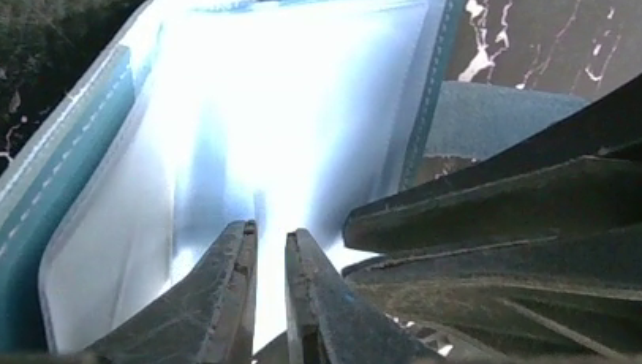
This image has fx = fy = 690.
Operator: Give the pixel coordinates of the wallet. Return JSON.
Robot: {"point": [95, 170]}
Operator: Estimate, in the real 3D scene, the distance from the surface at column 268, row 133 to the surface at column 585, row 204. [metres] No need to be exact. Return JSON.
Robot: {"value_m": 0.07}
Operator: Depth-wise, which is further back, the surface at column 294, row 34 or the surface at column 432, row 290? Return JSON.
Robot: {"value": "surface at column 432, row 290"}
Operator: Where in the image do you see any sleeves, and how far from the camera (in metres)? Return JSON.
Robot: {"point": [285, 119], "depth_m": 0.15}
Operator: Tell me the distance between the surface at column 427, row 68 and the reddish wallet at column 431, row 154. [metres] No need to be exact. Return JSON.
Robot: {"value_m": null}
